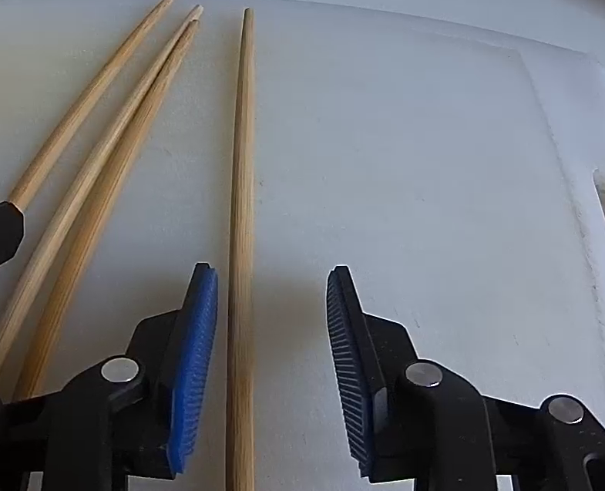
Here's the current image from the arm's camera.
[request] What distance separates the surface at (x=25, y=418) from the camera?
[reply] ~2.6 inches.
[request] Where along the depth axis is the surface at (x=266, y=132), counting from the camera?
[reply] ~6.4 inches.
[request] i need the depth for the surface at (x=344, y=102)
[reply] ~6.9 inches.
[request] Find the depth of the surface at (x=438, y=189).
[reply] ~6.2 inches.
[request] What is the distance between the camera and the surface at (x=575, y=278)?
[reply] ~5.6 inches.
